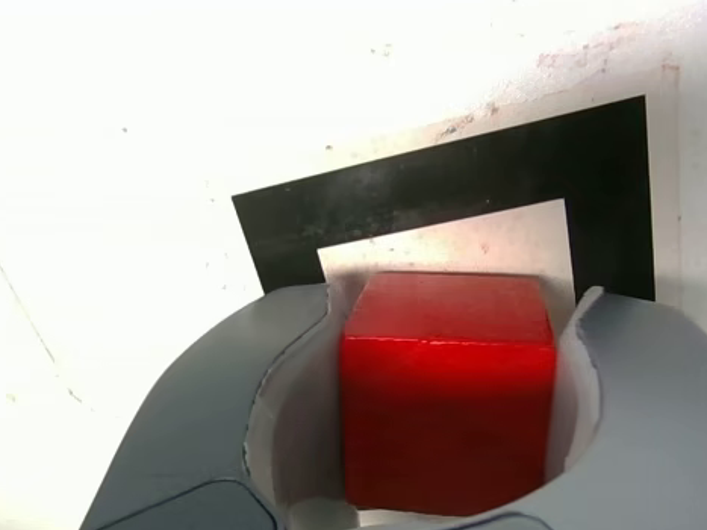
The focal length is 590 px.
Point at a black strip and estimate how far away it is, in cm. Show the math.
Location: (585, 156)
Opposite edges: (240, 221), (650, 198)
Size in the image = √((650 − 240)² + (221 − 198)²) = 411 px
True size ≈ 9.8 cm
Distance = focal length × true size / size in the image = 590 × 9.8 / 411 = 14.1 cm
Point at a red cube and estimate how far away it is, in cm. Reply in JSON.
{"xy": [447, 356], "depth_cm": 11.0}
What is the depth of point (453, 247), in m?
0.15
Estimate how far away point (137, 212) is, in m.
0.16
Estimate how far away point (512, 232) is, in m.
0.14
